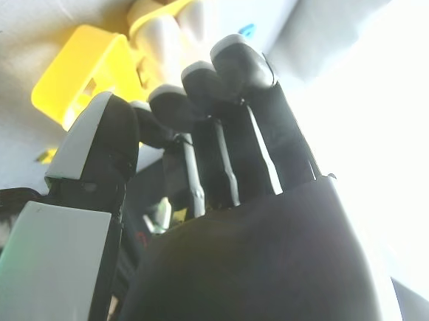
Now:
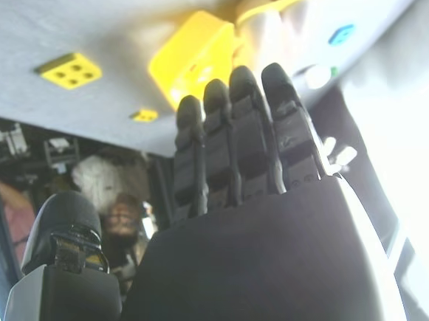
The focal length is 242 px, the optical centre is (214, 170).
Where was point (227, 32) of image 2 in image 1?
[122, 44]
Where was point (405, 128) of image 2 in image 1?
[321, 112]
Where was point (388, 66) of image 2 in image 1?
[293, 59]
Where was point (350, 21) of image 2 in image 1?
[249, 20]
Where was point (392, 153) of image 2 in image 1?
[316, 137]
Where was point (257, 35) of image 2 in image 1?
[157, 44]
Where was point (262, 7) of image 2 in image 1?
[154, 13]
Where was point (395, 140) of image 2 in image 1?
[315, 125]
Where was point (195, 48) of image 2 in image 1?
[84, 68]
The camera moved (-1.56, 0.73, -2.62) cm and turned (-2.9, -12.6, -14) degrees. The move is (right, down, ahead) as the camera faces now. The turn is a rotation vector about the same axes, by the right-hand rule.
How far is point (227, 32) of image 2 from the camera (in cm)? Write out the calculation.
In image 1: (122, 44)
Lens distortion: small
With the camera's turn undone = (122, 44) rotated by (2.9, 12.6, 14) degrees = (210, 22)
Disparity in x = 210 - 227 = -17 px
Pixels from centre = 210 - 214 = -4 px
Depth = (focal length · move right - pixels from centre · move ahead) / disparity = (242 · (-1.56) - (-4) · (-2.62)) / (-17) = (-377.52 - 10.48) / (-17) = -388 / (-17) = 22.8 cm
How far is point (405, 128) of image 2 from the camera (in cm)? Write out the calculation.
In image 1: (321, 112)
Lens distortion: small
With the camera's turn undone = (321, 112) rotated by (2.9, 12.6, 14) degrees = (409, 129)
Disparity in x = 409 - 405 = 4 px, too small to triangulate
Estimated depth ≈ 47.8 cm
